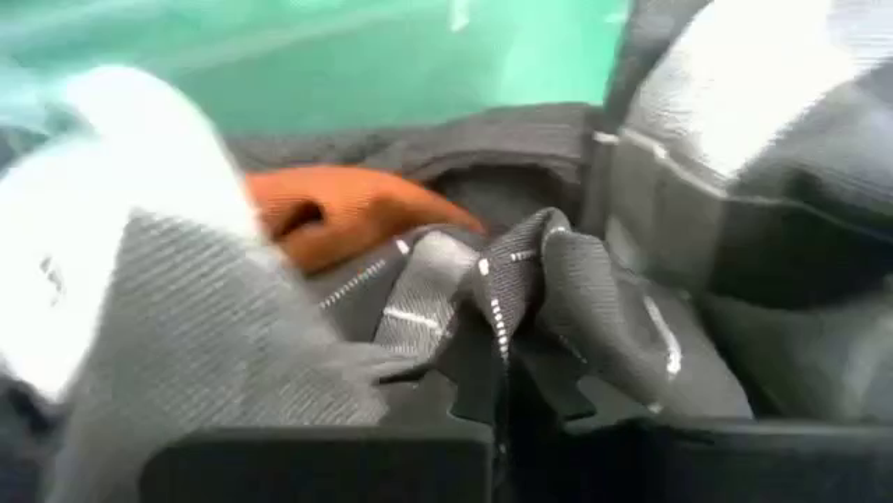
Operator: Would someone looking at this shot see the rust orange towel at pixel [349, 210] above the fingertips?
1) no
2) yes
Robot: 2
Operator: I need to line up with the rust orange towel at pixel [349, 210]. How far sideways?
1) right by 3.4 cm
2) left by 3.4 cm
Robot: 2
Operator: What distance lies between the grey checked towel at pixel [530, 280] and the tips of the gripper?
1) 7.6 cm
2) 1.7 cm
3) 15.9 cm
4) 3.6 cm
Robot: 2
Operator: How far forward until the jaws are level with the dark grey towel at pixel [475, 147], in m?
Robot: 0.011 m.
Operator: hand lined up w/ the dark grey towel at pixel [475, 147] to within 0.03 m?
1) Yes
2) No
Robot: 2
